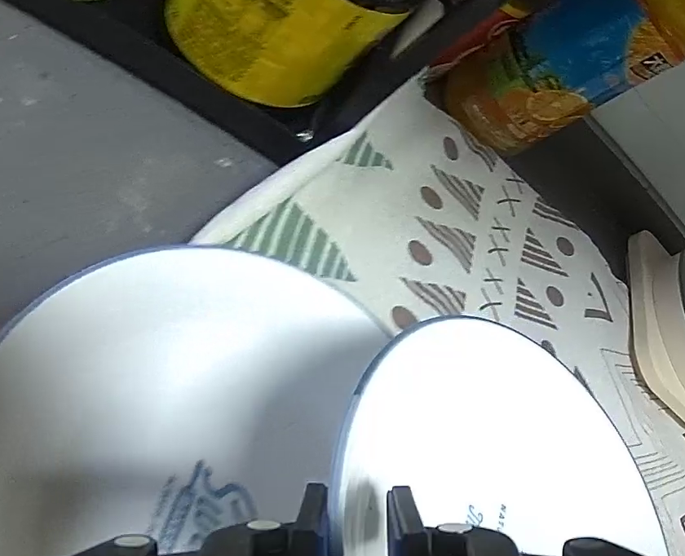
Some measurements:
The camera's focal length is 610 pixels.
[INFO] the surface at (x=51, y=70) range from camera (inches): 10
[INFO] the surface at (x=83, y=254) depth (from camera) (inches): 9
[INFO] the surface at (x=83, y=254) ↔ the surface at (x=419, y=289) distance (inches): 7
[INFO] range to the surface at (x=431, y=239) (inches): 14
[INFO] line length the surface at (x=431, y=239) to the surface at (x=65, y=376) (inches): 9
